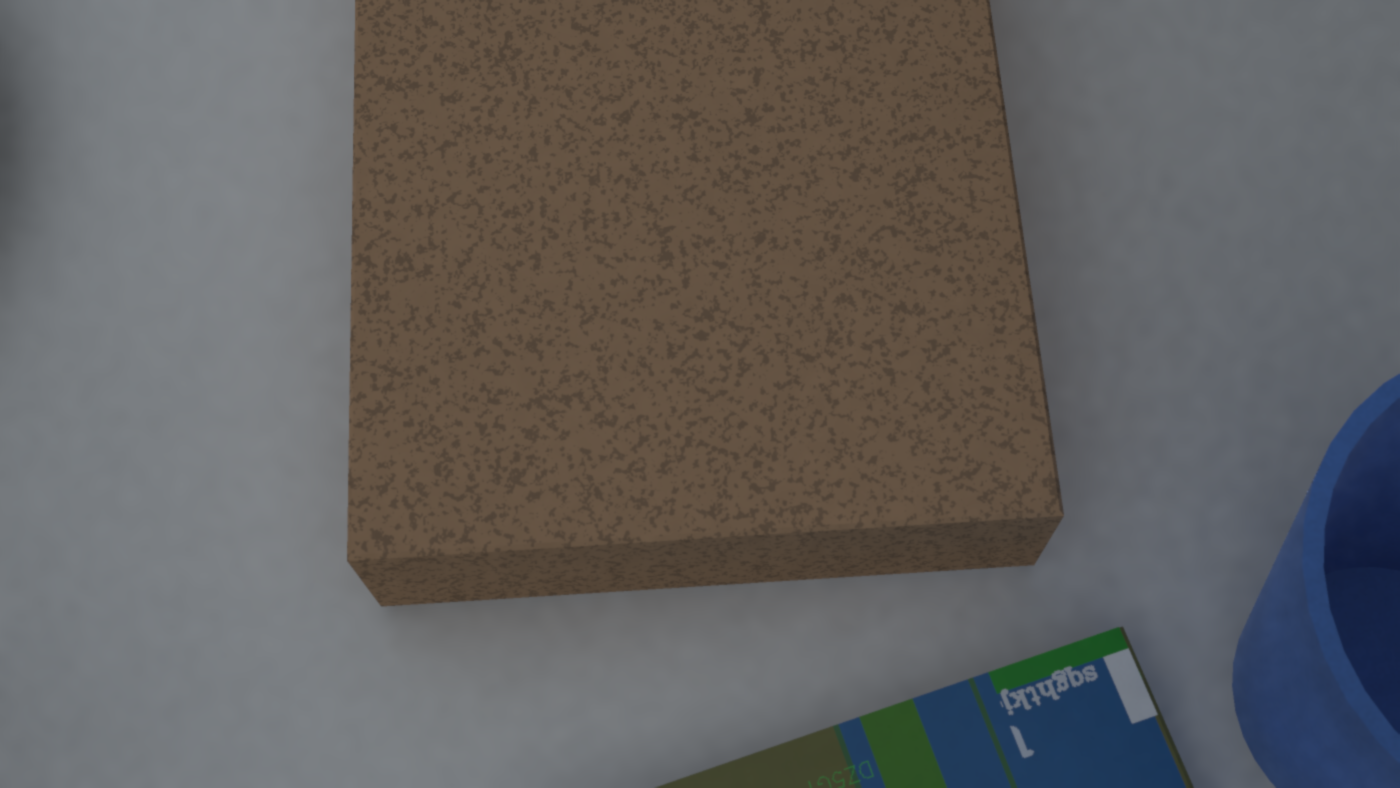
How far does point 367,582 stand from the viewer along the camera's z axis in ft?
1.016

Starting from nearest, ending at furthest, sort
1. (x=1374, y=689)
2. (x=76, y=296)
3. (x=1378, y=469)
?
(x=1378, y=469) < (x=1374, y=689) < (x=76, y=296)

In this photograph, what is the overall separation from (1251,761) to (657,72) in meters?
0.169

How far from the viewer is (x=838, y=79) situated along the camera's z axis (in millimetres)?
329

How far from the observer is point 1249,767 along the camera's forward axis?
0.313 meters

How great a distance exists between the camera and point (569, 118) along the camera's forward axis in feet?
1.072

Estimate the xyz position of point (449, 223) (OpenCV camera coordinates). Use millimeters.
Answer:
(-46, -32, 319)

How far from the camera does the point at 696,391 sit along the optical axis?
30.6 centimetres

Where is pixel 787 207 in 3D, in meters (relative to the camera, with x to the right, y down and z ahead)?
(0.016, -0.035, 0.319)

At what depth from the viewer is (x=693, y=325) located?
1.019 feet

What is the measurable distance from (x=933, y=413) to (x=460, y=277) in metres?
0.089

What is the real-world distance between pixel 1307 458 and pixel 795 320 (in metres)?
0.107

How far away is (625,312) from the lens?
1.023 feet

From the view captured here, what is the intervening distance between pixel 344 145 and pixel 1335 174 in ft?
0.679

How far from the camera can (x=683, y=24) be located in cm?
33.4

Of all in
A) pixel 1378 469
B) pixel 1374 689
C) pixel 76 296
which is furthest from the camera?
pixel 76 296

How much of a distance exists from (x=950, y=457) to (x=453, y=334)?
0.091 meters

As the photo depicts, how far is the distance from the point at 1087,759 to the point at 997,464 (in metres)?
0.055

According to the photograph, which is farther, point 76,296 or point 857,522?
point 76,296

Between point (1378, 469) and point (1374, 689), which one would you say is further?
point (1374, 689)

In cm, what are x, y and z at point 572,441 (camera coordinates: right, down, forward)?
(-2.2, 0.8, 30.3)

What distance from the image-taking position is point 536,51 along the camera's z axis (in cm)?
33.2
